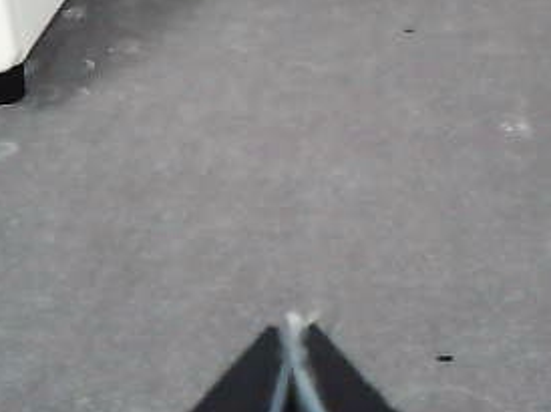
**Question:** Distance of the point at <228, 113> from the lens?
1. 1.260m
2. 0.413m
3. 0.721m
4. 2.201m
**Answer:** 2

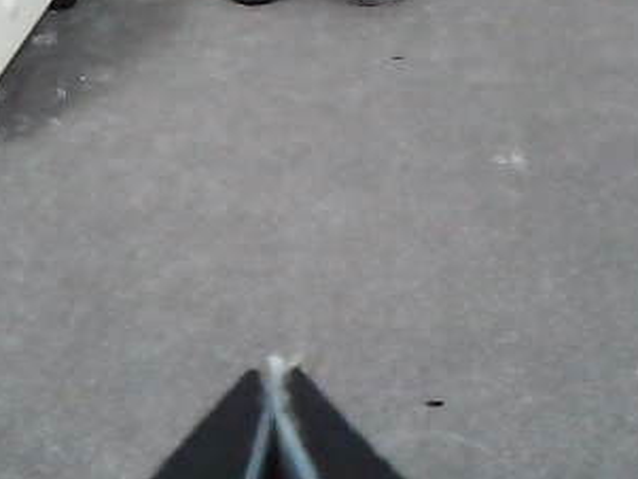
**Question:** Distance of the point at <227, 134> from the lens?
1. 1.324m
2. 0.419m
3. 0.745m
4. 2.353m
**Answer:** 2

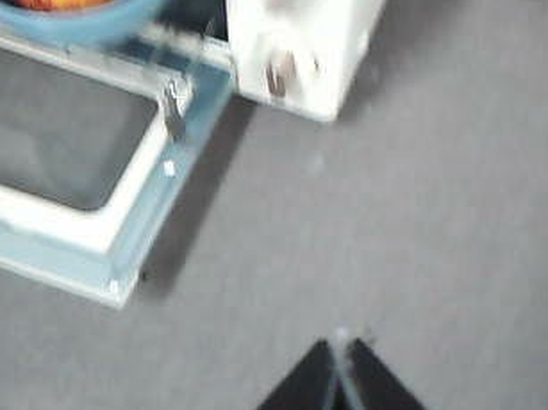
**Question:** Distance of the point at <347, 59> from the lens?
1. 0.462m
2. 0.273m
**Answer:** 1

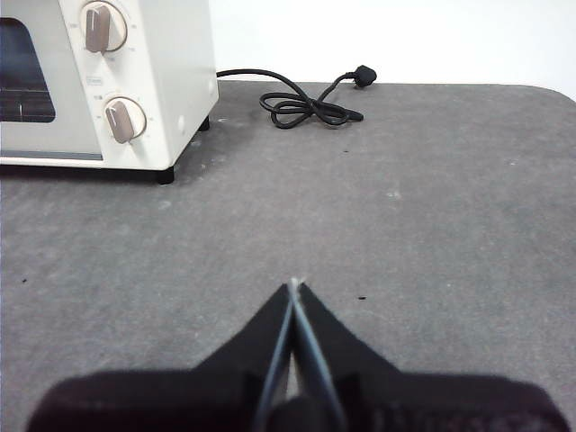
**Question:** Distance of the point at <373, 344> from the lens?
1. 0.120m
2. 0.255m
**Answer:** 2

